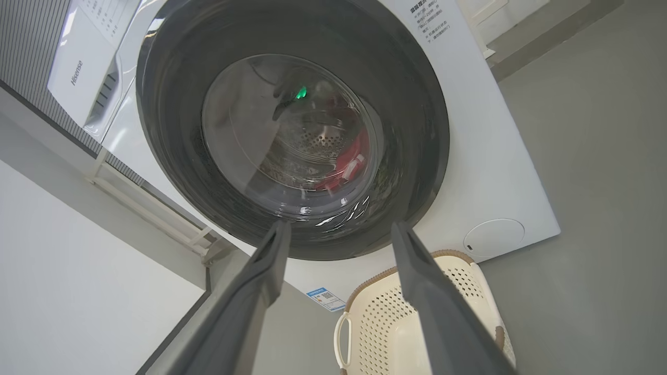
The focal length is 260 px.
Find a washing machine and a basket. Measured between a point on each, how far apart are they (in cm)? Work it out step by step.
Washing machine: at (309, 112), depth ≈ 43.4 cm
Basket: at (385, 337), depth ≈ 53.7 cm
Gap in the image plane ≈ 47.4 cm
Depth gap = 53.7 - 43.4 = 10.3 cm
Total distance = sqrt(gap in the image plane^2 + depth gap^2) = sqrt(47.4^2 + 10.3^2) = 48.5 cm
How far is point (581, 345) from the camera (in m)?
0.345
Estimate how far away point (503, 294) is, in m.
0.466
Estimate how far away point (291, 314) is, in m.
0.839
